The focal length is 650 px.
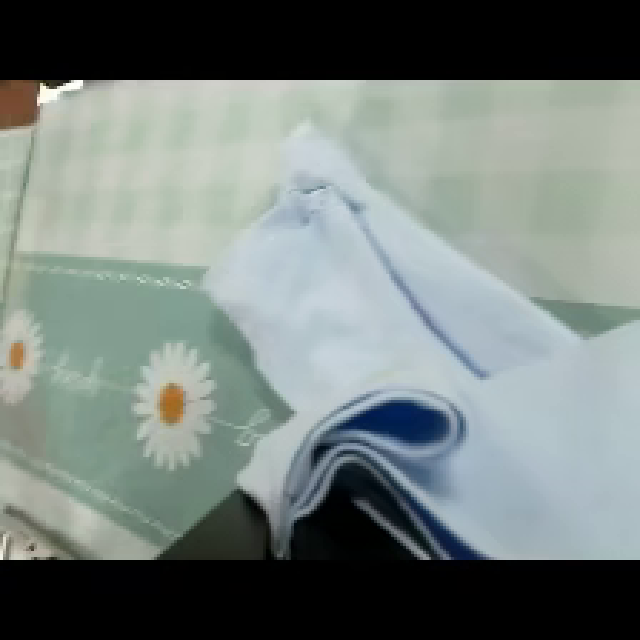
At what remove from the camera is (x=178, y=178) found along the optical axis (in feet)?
2.113

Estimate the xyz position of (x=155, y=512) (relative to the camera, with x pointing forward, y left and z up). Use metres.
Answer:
(0.612, 0.114, -0.147)

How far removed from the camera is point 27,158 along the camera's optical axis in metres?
0.851

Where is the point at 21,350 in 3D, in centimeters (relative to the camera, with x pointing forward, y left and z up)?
(82.2, 32.2, 0.7)

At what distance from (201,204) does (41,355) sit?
1.010ft

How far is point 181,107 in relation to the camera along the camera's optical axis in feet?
2.128

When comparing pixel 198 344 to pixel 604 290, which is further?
pixel 198 344

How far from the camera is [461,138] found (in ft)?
1.452

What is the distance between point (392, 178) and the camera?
0.474 metres

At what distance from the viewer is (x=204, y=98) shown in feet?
2.056

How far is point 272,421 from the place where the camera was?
519 mm

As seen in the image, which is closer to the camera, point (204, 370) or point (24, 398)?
point (204, 370)

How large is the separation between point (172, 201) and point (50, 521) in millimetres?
380

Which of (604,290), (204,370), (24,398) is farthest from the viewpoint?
(24,398)

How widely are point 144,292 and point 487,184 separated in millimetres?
369

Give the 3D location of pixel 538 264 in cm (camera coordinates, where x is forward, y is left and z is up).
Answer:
(39.6, -15.7, 5.5)

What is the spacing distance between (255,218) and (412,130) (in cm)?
15.8

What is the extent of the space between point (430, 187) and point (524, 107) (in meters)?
0.075

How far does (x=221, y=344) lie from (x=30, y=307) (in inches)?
14.31

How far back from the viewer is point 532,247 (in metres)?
0.399

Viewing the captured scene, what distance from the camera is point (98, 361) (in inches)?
27.93

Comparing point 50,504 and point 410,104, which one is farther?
point 50,504

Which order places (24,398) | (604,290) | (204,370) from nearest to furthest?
(604,290)
(204,370)
(24,398)
